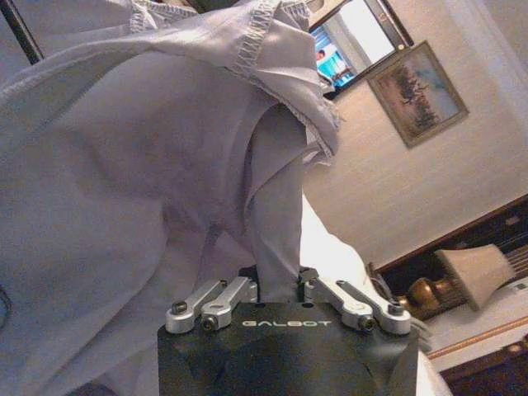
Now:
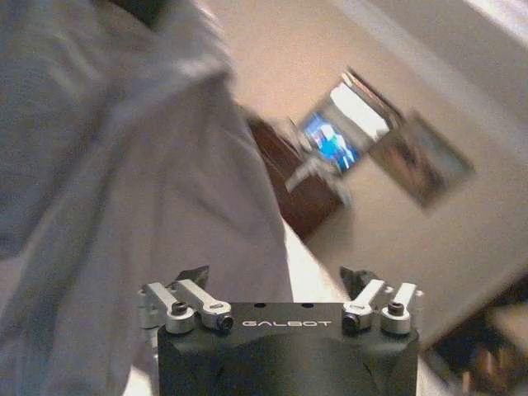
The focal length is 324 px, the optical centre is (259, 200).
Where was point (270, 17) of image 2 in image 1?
out of view
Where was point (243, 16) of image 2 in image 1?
out of view
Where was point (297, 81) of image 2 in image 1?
out of view
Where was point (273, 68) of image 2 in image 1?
out of view
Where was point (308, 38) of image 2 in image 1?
out of view
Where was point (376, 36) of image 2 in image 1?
out of view
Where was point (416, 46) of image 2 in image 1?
out of view
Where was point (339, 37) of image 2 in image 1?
out of view
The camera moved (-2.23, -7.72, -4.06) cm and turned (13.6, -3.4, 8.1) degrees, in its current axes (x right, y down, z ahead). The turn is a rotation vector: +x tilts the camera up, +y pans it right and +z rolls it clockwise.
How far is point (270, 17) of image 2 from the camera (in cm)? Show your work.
Match in image 1: out of view, so can't triangulate
Estimated depth ≈ 306.1 cm
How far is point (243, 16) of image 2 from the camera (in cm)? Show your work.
Match in image 1: out of view, so can't triangulate
Estimated depth ≈ 312.3 cm
